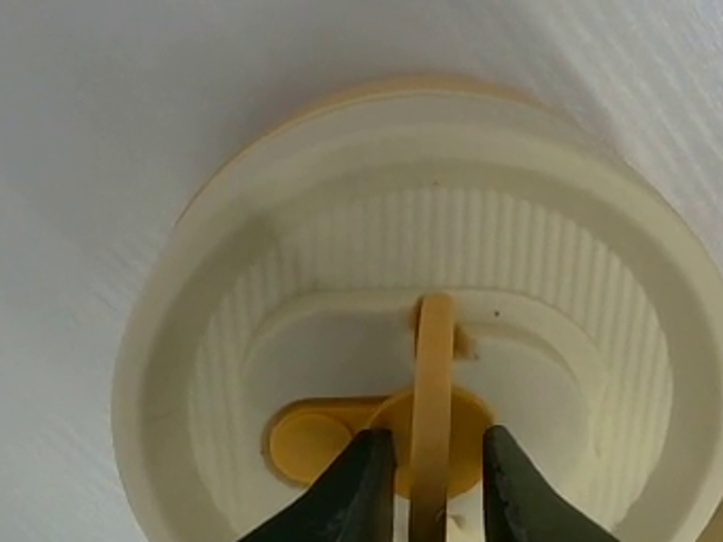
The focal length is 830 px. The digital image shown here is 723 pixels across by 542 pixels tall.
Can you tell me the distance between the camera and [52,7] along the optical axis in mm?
189

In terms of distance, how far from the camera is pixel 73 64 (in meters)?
0.193

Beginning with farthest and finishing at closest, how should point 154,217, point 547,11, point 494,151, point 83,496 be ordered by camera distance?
point 83,496, point 154,217, point 547,11, point 494,151

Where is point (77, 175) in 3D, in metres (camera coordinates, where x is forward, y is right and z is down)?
(0.201, -0.066, -0.022)

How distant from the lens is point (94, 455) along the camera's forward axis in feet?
0.748

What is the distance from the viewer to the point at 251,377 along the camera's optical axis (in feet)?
0.516

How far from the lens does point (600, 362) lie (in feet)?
0.500

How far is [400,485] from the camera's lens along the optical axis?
14.7 centimetres

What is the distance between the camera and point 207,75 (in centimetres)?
19.1

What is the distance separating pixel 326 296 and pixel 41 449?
0.120 metres

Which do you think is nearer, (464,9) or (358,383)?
(358,383)

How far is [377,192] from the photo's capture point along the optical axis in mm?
143

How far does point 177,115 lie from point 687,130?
11.7 cm

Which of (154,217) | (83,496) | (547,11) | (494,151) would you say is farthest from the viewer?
(83,496)

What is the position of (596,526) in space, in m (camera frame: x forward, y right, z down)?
(0.093, 0.027, 0.030)

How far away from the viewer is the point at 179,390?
0.523 feet

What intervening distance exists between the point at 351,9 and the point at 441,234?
2.61 inches

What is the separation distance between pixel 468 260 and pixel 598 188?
25mm

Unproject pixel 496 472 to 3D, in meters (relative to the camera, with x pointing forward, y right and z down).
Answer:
(0.115, 0.019, 0.029)

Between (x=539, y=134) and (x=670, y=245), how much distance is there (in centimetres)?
3.0

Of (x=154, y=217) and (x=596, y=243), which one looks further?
(x=154, y=217)

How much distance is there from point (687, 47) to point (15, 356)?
0.589 ft
